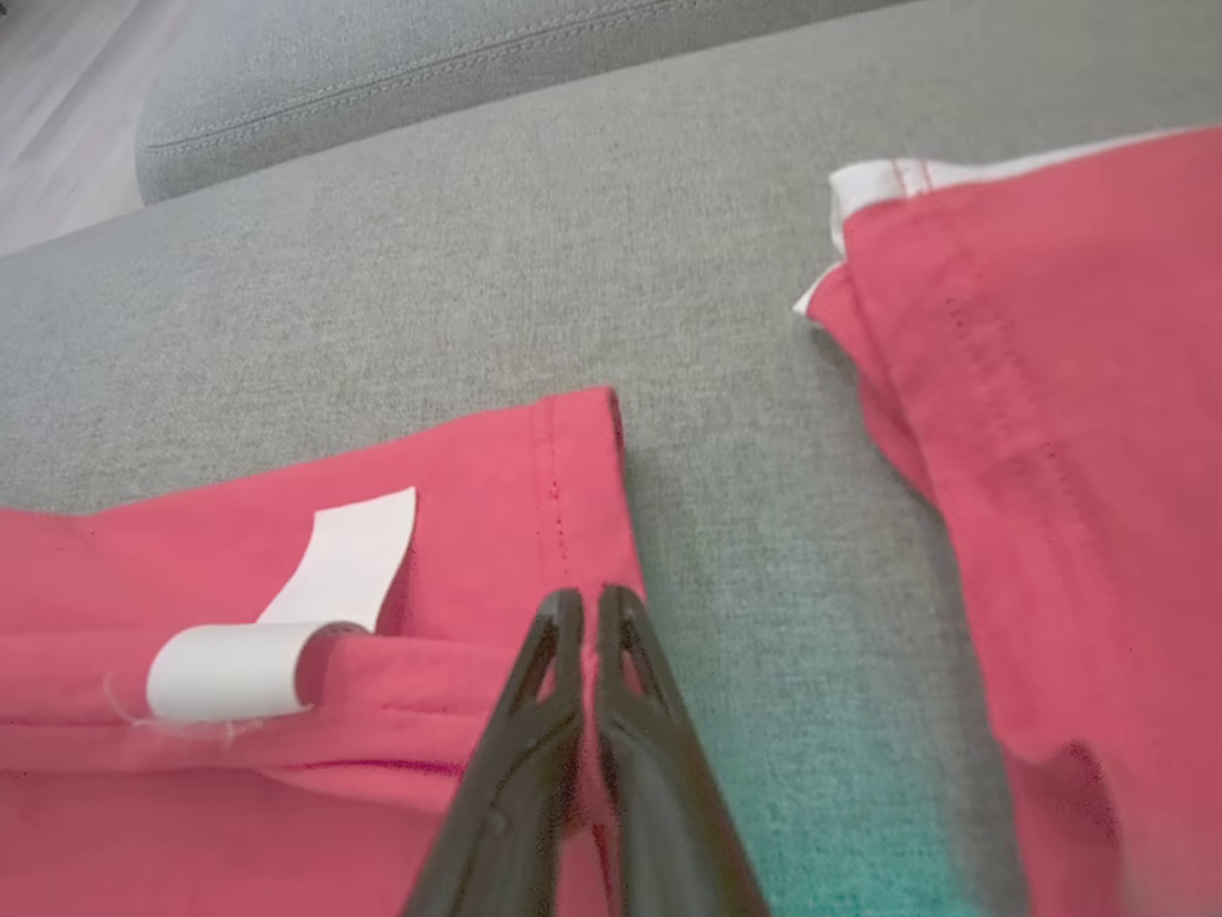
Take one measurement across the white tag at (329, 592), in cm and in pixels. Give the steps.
Physical span ≈ 5.2 cm
Edges: (183, 720), (414, 520)
Apparent span = sqrt((414 - 183)^2 + (720 - 520)^2) = 306 px
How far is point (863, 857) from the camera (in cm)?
10.7
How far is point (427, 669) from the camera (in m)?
0.10
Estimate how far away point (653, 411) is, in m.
0.15
